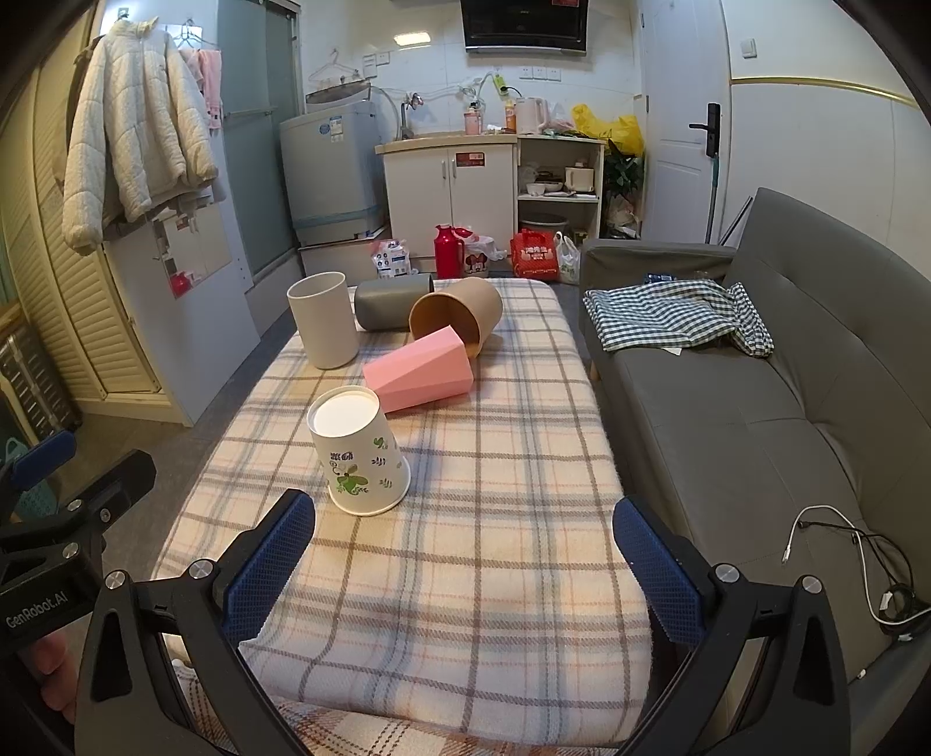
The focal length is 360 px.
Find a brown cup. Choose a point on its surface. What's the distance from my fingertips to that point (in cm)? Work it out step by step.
Where the fingertips would meet: pixel (468, 489), depth ≈ 12.9 cm
Brown cup: pixel (470, 305), depth ≈ 36.6 cm
Ahead = object depth − fingertip depth = 36.6 − 12.9 = 23.7 cm
Right of the fingertips ≈ 0.4 cm
Down from the fingertips ≈ -12.4 cm
Distance = √(ahead² + right² + down²) = √(23.7² + 0.4² + (-12.4)²) = 26.8 cm
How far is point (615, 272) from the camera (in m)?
1.01
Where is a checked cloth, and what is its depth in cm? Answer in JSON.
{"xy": [486, 607], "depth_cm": 20.2}
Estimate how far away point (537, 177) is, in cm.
184.3
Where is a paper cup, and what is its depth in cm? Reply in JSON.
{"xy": [363, 460], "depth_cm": 23.5}
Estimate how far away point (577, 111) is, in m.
1.60
